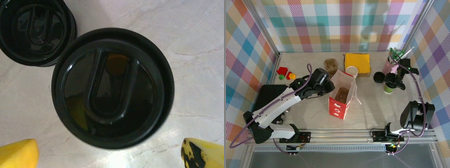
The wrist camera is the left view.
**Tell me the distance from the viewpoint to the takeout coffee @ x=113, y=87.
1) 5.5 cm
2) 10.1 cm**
2

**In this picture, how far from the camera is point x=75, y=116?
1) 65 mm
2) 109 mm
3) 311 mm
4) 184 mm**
2

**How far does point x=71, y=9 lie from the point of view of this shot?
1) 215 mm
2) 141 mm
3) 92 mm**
1

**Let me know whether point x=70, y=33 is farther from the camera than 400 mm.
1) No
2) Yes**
1

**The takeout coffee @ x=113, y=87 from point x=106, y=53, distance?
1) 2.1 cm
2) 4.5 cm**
1

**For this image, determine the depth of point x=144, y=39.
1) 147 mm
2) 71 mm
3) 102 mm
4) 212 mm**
3

